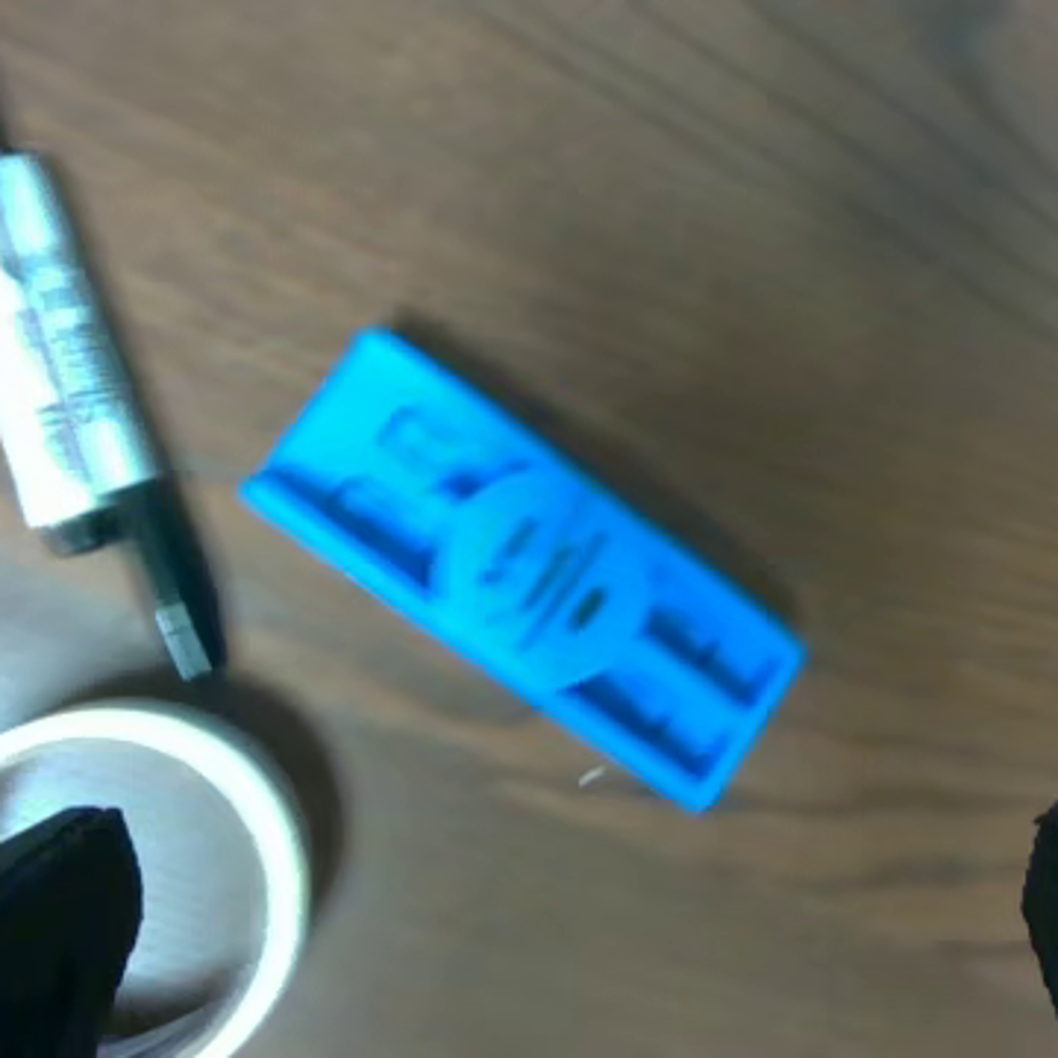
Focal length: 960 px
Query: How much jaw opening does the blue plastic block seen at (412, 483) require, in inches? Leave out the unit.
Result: 2.1
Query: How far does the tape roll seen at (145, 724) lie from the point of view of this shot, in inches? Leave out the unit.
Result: 8.5
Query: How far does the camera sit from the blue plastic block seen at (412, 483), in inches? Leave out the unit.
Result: 9.2
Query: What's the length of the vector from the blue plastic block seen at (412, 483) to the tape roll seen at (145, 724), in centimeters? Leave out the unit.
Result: 8.2
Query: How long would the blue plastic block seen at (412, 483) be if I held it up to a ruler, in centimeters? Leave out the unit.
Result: 14.2
